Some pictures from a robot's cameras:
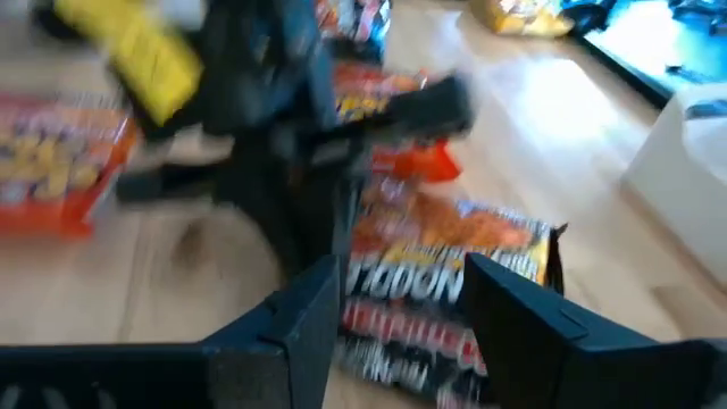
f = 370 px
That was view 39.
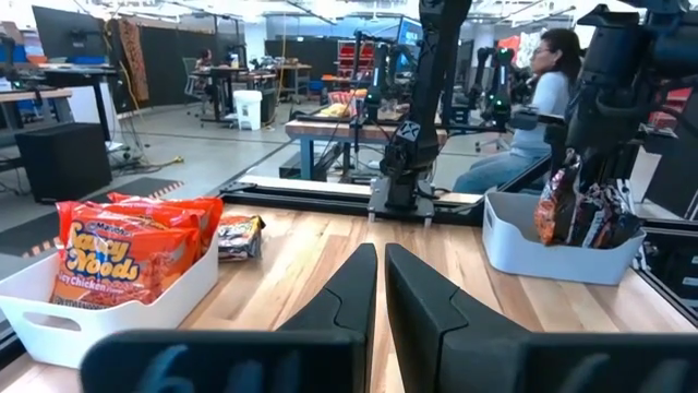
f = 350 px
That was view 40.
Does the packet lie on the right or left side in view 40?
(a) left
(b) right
(a) left
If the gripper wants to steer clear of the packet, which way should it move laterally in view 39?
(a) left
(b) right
(b) right
